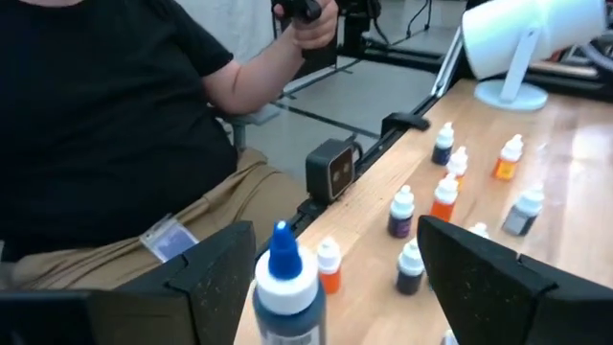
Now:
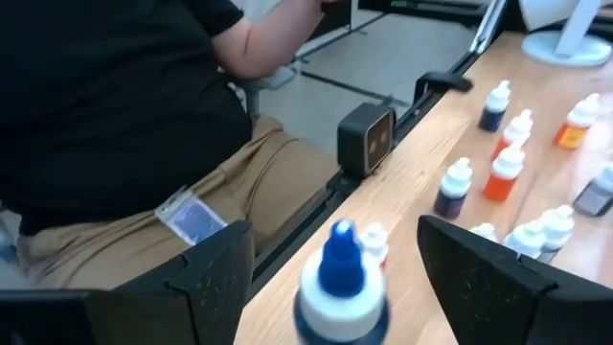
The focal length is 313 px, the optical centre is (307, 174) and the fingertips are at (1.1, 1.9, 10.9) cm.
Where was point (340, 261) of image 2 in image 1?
[281, 250]
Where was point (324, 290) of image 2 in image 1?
[272, 274]
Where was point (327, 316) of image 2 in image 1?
[275, 293]
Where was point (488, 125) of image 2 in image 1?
[438, 159]
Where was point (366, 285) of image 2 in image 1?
[303, 268]
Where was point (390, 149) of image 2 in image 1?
[353, 178]
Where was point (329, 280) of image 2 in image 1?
[276, 265]
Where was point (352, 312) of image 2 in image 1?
[294, 289]
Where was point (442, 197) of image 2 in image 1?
[391, 219]
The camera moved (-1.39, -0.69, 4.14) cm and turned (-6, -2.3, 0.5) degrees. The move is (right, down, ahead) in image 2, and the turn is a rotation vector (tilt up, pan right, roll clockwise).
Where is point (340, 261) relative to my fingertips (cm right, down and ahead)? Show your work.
In image 1: (281, 250)
Lens distortion: small
Without the rotation = (281, 250) rotated by (6, 2.3, -0.5) degrees = (295, 216)
Parallax in x = 295 - 340 = -45 px
Pixels from centre = 295 - 307 = -12 px
Depth = (focal length * move right - pixels from centre * move ahead) / parallax = (313 * (-1.39) - (-12) * 4.14) / (-45) = (-435.07 - (-49.68)) / (-45) = -385.39 / (-45) = 8.6 cm
Right of the camera = (x - centre x) * depth / focal length = (340 - 307) * 8.6 / 313 = 0.9 cm
Down from the camera = (y - centre y) * depth / focal length = (261 - 174) * 8.6 / 313 = 2.4 cm
Offset = (right, down, depth) - fingertips = (0.9, 2.4, 8.6) - (1.1, 1.9, 10.9) = (-0.2, 0.5, -2.3) cm
Is that point where the fingertips would close? yes
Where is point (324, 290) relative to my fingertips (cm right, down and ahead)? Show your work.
In image 1: (272, 274)
Lens distortion: small
Without the rotation = (272, 274) rotated by (6, 2.3, -0.5) degrees = (286, 239)
Parallax in y = 239 - 290 = -51 px
Pixels from centre = 239 - 174 = 65 px
Depth = (focal length * move down - pixels from centre * move ahead) / parallax = (313 * (-0.69) - 65 * 4.14) / (-51) = (-215.97 - 269.1) / (-51) = -485.07 / (-51) = 9.5 cm
Right of the camera = (x - centre x) * depth / focal length = (324 - 307) * 9.5 / 313 = 0.5 cm
Down from the camera = (y - centre y) * depth / focal length = (290 - 174) * 9.5 / 313 = 3.5 cm
Offset = (right, down, depth) - fingertips = (0.5, 3.5, 9.5) - (1.1, 1.9, 10.9) = (-0.6, 1.6, -1.4) cm
Is that point where the fingertips would close? maybe
